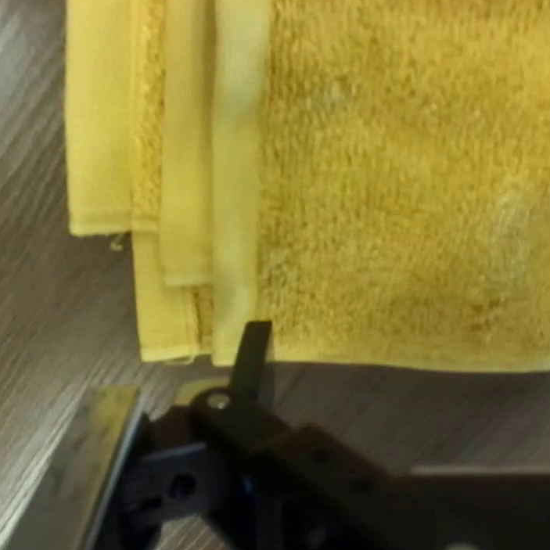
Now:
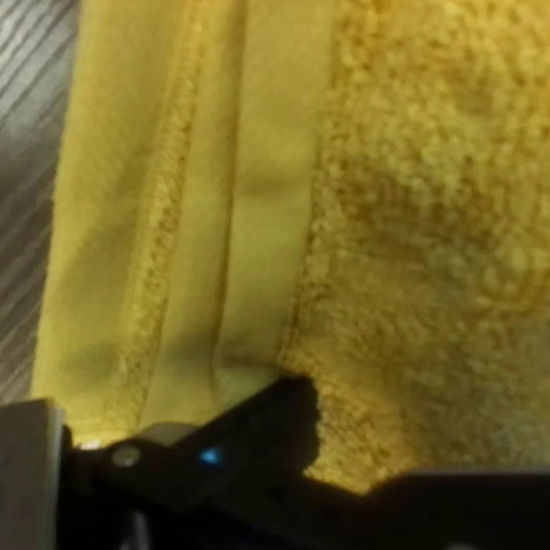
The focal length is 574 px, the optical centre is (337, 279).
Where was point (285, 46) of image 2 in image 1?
out of view
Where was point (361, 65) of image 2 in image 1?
out of view
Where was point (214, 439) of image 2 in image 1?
on the gripper
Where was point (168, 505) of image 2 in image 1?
on the gripper
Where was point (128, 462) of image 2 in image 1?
on the gripper
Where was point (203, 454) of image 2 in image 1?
on the gripper
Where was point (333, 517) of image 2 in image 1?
on the gripper
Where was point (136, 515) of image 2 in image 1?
on the gripper
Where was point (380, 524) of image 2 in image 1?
on the gripper
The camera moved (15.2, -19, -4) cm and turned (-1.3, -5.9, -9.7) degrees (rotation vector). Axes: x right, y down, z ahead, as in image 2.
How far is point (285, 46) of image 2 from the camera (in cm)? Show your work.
In image 1: out of view, so can't triangulate
Estimated depth ~ 10.9 cm
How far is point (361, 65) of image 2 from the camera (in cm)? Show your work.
In image 1: out of view, so can't triangulate
Estimated depth ~ 11.0 cm
